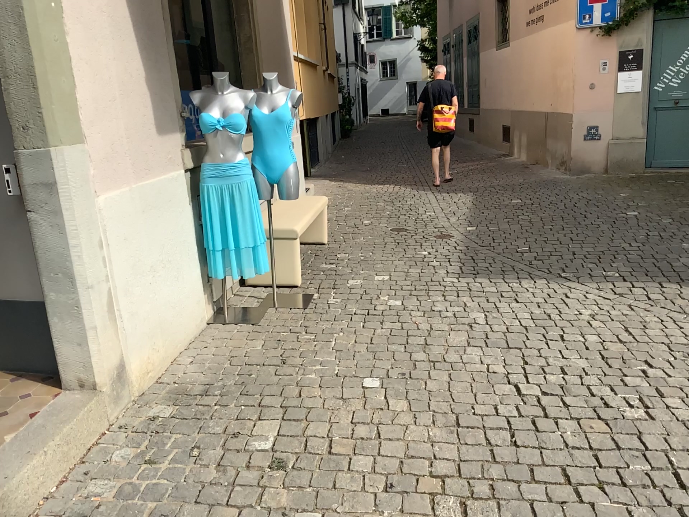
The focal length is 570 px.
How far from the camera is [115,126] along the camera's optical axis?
2.75 meters

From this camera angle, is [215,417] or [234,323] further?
[234,323]

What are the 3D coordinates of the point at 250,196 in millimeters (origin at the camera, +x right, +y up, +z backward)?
(-554, 390, -3594)

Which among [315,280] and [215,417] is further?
[315,280]

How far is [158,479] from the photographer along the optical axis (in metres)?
2.22

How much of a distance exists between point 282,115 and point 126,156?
1221mm

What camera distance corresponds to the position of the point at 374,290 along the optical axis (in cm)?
430

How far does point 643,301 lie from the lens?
396cm

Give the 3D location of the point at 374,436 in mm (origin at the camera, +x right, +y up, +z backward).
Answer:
(152, -760, -2457)

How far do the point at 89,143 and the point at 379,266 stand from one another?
2.84 metres

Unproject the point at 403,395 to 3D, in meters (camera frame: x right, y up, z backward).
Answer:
(0.31, -0.66, -2.78)

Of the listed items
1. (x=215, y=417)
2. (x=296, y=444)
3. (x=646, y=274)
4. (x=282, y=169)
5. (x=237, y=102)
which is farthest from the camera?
(x=646, y=274)

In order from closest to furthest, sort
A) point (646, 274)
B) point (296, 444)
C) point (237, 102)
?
point (296, 444) → point (237, 102) → point (646, 274)

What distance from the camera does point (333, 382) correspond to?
2.92 metres

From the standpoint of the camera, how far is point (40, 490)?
207 centimetres

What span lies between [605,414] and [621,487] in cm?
50

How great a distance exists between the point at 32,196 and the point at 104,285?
0.49 metres

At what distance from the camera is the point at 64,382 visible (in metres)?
2.64

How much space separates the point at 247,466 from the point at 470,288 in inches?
98.3

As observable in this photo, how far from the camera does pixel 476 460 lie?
7.50 ft

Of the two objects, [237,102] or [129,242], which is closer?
[129,242]

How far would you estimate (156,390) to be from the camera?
291 centimetres

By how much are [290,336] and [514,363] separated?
51.4 inches
